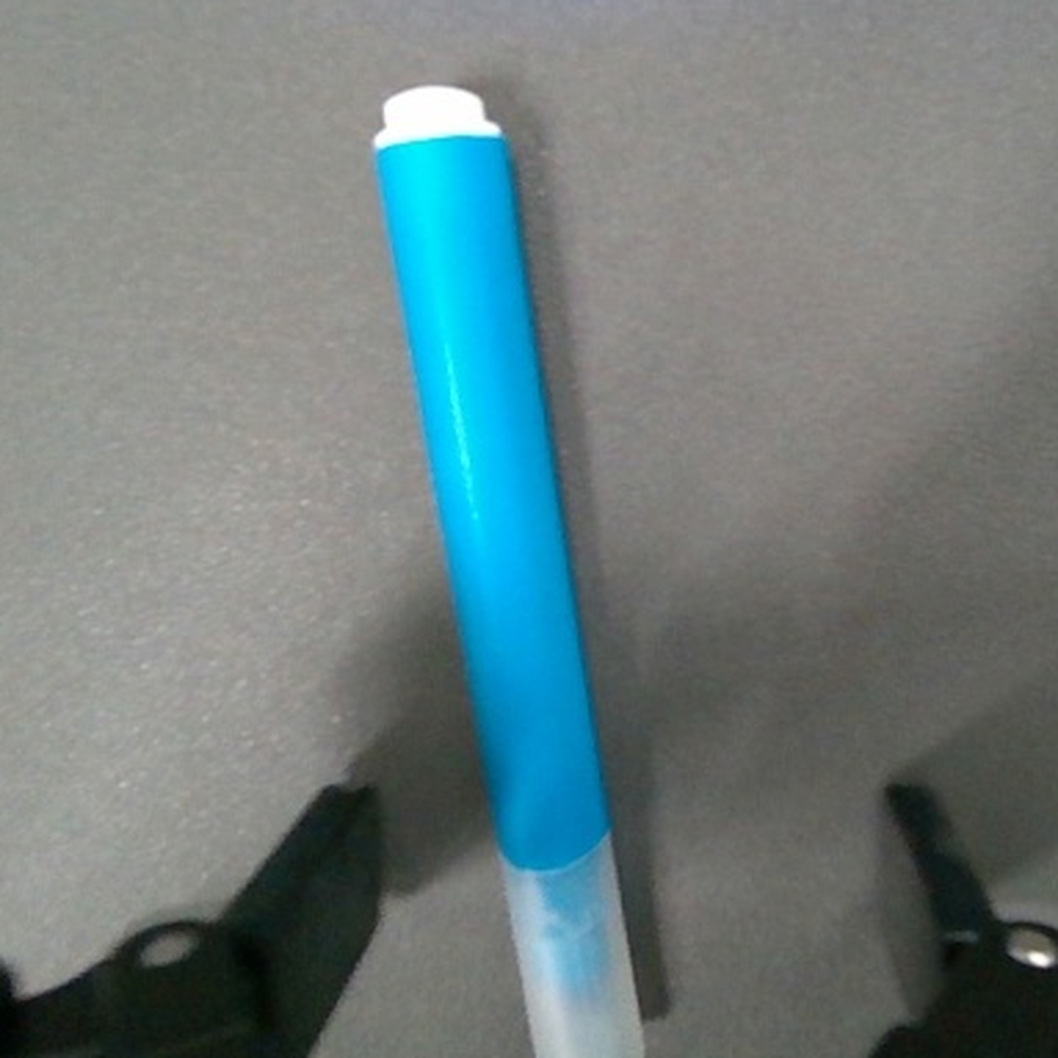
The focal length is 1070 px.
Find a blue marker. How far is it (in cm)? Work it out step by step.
Position in the image: (440, 153)
Opposite edges: (457, 605), (571, 585)
Size in the image = √((571 - 457)² + (605 - 585)²) = 116 px
Real size ≈ 1.4 cm
Distance = focal length · real size / size in the image = 1070 · 1.4 / 116 = 12.9 cm
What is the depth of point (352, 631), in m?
0.148
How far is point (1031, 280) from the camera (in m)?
0.136
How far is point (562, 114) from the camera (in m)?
0.135
